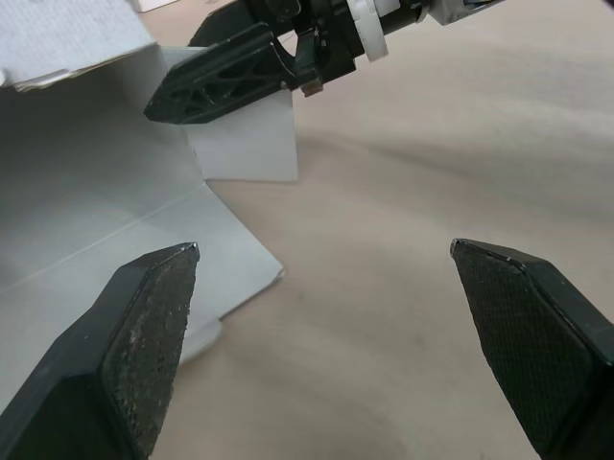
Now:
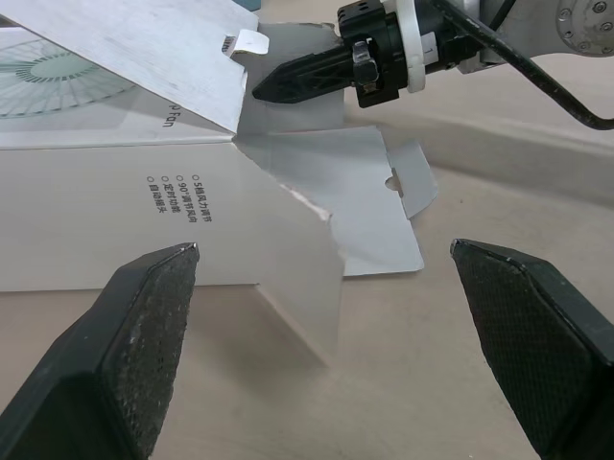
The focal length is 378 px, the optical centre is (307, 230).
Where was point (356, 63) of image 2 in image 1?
moved
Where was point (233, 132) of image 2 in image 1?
moved
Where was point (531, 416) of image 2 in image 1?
on the gripper
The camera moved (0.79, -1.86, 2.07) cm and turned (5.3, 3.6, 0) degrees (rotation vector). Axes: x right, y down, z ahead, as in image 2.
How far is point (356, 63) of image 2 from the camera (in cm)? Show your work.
In image 1: it moved, so can't triangulate
Estimated depth ≈ 20.5 cm
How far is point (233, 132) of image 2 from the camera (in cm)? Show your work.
In image 1: it moved, so can't triangulate
Estimated depth ≈ 13.6 cm
